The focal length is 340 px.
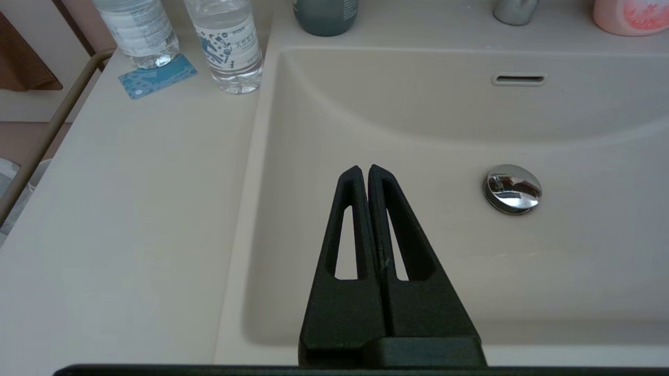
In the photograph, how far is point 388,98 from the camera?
1.414 feet

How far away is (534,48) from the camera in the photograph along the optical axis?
0.395 meters

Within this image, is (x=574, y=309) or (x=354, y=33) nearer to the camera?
(x=574, y=309)

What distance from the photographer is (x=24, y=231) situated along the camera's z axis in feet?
1.051

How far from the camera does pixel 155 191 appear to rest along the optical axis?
13.65 inches

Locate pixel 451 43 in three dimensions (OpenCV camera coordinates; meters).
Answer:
(0.140, -0.177, 0.398)

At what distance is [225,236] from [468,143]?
13.49 inches

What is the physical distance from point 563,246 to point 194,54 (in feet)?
1.735

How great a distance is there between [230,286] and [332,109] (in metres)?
0.277

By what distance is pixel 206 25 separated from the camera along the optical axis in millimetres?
348

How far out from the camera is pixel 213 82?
0.439 metres

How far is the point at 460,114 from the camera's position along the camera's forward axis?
17.47 inches

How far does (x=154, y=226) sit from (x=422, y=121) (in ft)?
1.122

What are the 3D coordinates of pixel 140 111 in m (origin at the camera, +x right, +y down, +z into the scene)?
(-0.233, -0.098, 0.407)

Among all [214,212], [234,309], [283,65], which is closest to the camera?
[234,309]

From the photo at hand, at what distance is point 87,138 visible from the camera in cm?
38.2

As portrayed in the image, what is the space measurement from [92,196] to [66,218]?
0.098 feet

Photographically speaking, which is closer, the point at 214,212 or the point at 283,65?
the point at 214,212

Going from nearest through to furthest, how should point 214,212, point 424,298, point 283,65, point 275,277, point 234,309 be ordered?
point 424,298 → point 234,309 → point 275,277 → point 214,212 → point 283,65

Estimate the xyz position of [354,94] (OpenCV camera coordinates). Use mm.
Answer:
(27, -125, 428)

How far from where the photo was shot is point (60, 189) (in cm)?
34.5

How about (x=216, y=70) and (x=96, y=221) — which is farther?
(x=216, y=70)

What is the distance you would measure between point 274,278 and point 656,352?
0.268m
